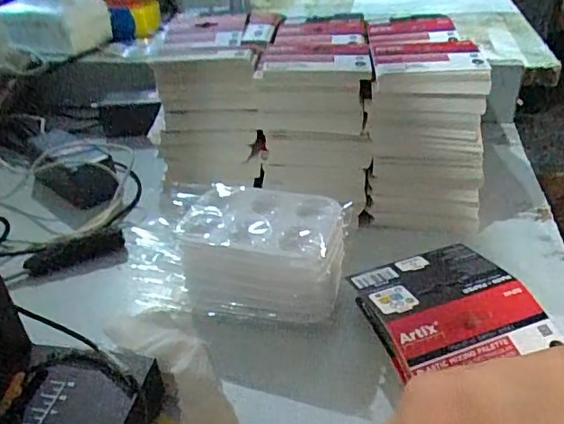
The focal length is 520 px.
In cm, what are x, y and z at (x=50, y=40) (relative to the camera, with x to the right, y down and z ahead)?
(-37.8, -28.0, 84.4)

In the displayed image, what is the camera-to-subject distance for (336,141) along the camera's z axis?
485 millimetres

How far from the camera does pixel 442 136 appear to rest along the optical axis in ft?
1.548

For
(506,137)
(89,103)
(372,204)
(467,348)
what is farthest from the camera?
(89,103)

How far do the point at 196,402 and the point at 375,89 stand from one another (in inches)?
11.93

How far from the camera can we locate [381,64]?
0.470m

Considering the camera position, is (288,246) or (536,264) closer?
(288,246)

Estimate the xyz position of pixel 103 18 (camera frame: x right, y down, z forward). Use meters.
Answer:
(-0.301, -0.327, 0.871)

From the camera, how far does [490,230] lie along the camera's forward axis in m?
0.500

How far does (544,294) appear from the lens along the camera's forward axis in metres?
0.430

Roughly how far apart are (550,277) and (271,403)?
26.6 cm

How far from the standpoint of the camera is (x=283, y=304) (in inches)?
15.41

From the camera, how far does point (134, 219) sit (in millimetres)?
549

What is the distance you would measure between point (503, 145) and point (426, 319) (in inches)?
15.80

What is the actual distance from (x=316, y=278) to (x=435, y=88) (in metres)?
0.210

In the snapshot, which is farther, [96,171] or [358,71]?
[96,171]

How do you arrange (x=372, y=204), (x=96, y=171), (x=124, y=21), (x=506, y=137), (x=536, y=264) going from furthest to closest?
(x=124, y=21), (x=506, y=137), (x=96, y=171), (x=372, y=204), (x=536, y=264)

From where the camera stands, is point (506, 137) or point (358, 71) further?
point (506, 137)

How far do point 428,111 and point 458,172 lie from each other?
0.217 ft

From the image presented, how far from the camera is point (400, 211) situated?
20.10 inches

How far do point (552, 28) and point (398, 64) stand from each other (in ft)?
6.512

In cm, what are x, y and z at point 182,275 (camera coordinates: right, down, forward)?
(-7.9, 5.0, 40.9)

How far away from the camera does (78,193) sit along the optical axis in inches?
22.89
